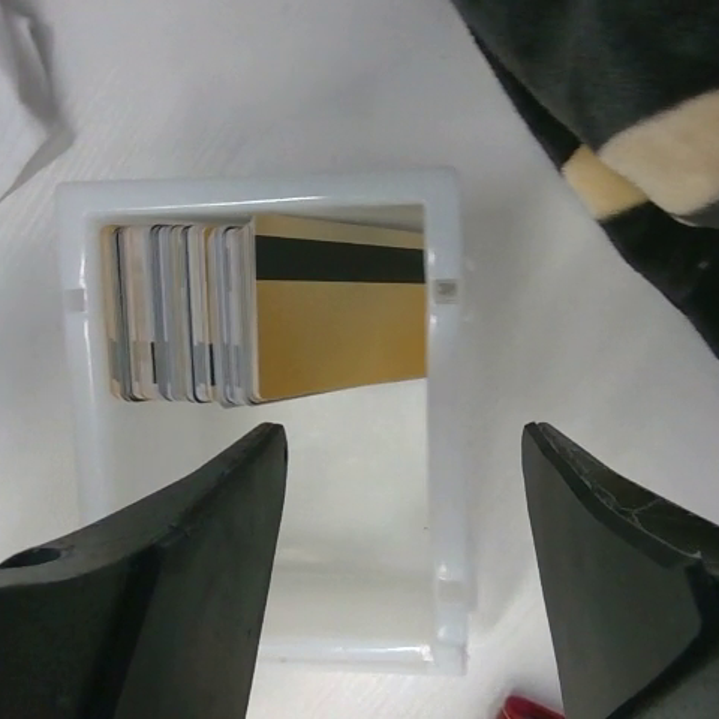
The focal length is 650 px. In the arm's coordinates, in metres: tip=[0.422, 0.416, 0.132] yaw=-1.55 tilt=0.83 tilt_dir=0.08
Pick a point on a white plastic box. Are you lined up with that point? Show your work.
White plastic box: pixel (445, 375)
Going straight down, the gripper lands at: (422, 386)
Gap right in the image ≈ 0.010 m
Gap up in the image ≈ 0.010 m
Image right, in the arm's axes = (cos(yaw), sin(yaw)) = (cos(-1.55), sin(-1.55)) = (0.021, -1.000)
Image up, in the arm's axes = (-sin(yaw), cos(yaw)) = (1.000, 0.021)
Move = gap right × image right + gap up × image up = 0.010 × (0.021, -1.000) + 0.010 × (1.000, 0.021) = (0.010, -0.010) m
New position = tip + move = (0.422, 0.416) + (0.010, -0.010) = (0.432, 0.406) m
Distance to move = √(0.010² + (-0.010)²) = 0.014 m
Lined up (within 0.02 m)? 0.014 < 0.02, so yes
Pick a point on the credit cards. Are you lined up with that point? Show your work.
Credit cards: pixel (226, 312)
Going straight down, the gripper lands at: (422, 386)
Gap right in the image ≈ -0.054 m
Gap up in the image ≈ 0.028 m
Image right, in the arm's axes = (cos(yaw), sin(yaw)) = (cos(-1.55), sin(-1.55)) = (0.021, -1.000)
Image up, in the arm's axes = (-sin(yaw), cos(yaw)) = (1.000, 0.021)
Move = gap right × image right + gap up × image up = -0.054 × (0.021, -1.000) + 0.028 × (1.000, 0.021) = (0.027, 0.055) m
New position = tip + move = (0.422, 0.416) + (0.027, 0.055) = (0.449, 0.471) m
Distance to move = √(0.027² + 0.055²) = 0.061 m
Lined up (within 0.02 m)? 0.061 ≥ 0.02, so no
